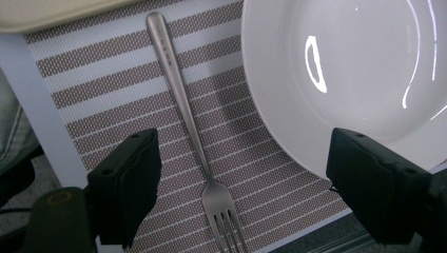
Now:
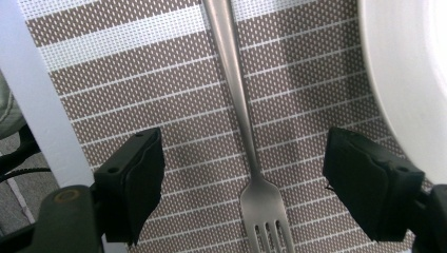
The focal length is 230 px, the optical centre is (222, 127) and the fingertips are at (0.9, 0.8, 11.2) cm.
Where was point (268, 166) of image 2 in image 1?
[217, 172]
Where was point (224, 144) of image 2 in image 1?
[186, 161]
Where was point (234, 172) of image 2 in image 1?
[195, 179]
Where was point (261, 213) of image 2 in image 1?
[217, 206]
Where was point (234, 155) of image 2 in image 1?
[194, 167]
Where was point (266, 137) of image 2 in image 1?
[214, 153]
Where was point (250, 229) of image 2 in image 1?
[211, 218]
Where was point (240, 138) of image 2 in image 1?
[197, 156]
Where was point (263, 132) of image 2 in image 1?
[211, 150]
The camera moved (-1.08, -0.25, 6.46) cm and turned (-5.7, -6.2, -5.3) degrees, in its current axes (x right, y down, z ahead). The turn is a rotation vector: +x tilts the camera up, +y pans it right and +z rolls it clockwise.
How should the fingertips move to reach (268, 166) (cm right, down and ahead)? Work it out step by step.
Same point in image 1: (217, 172)
Lens distortion: small
Corrected for the turn = (217, 172) rotated by (5.7, 6.2, 5.3) degrees = (239, 149)
Shift in x = 239 − 268 = -29 px
Pixels from centre = 239 − 222 = 17 px
Depth = (focal length × move right − pixels from centre × move ahead) ÷ shift = (230 × (-1.08) − 17 × 6.46) ÷ (-29) = (-248.4 − 109.82) ÷ (-29) = -358.22 ÷ (-29) = 12.4 cm
Right of the camera = (x − centre x) × depth ÷ focal length = (268 − 222) × 12.4 ÷ 230 = 2.5 cm
Down from the camera = (y − centre y) × depth ÷ focal length = (166 − 127) × 12.4 ÷ 230 = 2.1 cm
Offset = (right, down, depth) − fingertips = (2.5, 2.1, 12.4) − (0.9, 0.8, 11.2) = (1.6, 1.3, 1.2) cm
Would the fingertips close on that exact spot? maybe
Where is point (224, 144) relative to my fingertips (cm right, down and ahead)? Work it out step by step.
Same point in image 1: (186, 161)
Lens distortion: small, but the parallax is too slight for a reliable depth
Depth by eye ≈ 12.1 cm
Right of the camera = (x − centre x) × depth ÷ focal length = (224 − 222) × 12.1 ÷ 230 = 0.1 cm
Down from the camera = (y − centre y) × depth ÷ focal length = (144 − 127) × 12.1 ÷ 230 = 0.9 cm
Offset = (right, down, depth) − fingertips = (0.1, 0.9, 12.1) − (0.9, 0.8, 11.2) = (-0.8, 0.1, 0.9) cm
Would the fingertips close on that exact spot? maybe
